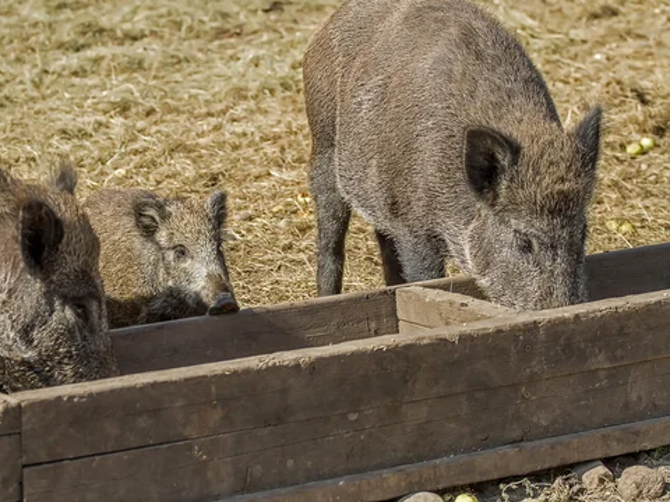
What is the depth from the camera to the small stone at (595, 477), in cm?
937.7
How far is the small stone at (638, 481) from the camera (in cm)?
918.4
